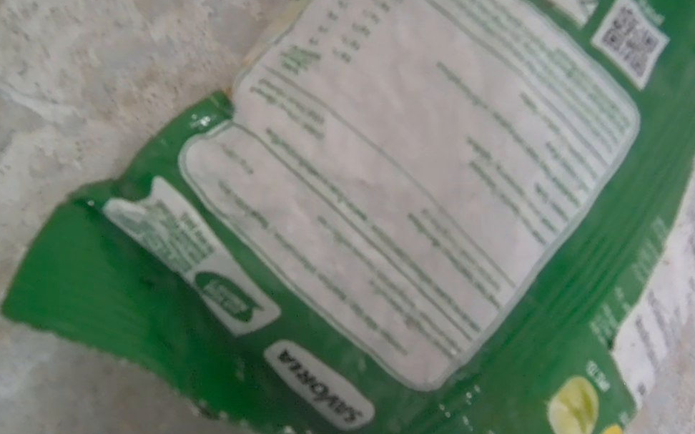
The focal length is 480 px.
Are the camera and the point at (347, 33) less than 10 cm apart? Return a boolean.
True
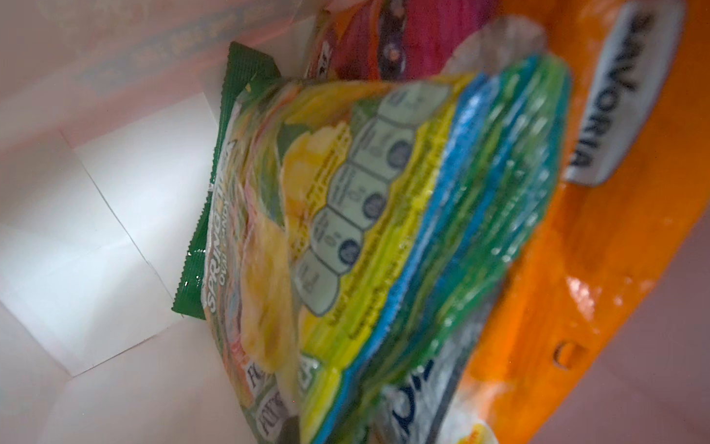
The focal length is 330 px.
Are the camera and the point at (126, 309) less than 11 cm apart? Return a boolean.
False
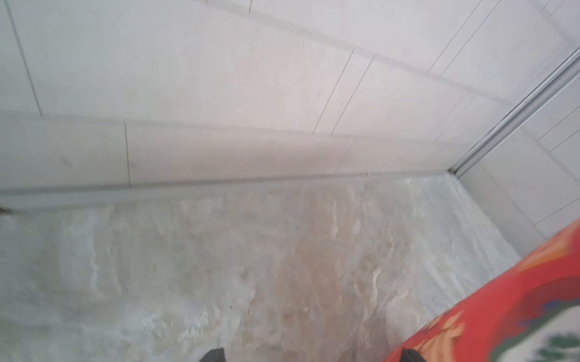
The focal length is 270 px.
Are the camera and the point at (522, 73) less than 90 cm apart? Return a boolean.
True
